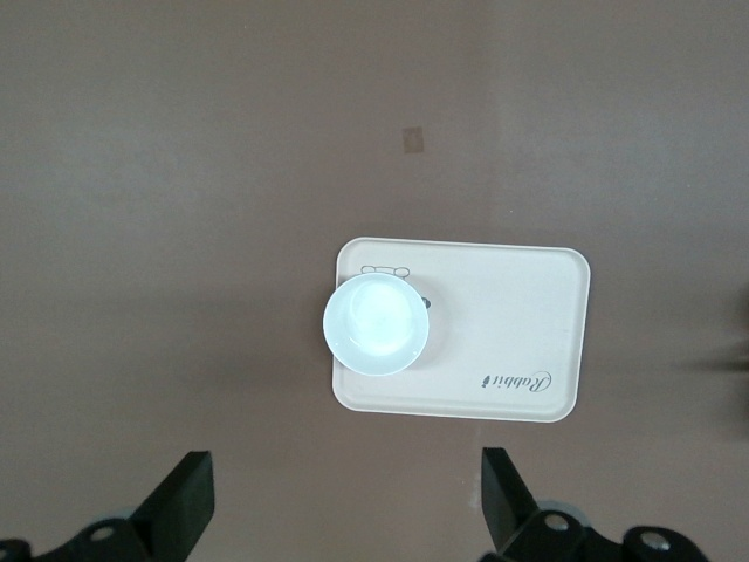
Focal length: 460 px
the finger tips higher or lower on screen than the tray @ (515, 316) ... Lower.
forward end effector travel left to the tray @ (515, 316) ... 0.40 meters.
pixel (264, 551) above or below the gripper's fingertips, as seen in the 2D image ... Below.
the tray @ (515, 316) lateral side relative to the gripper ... Right.
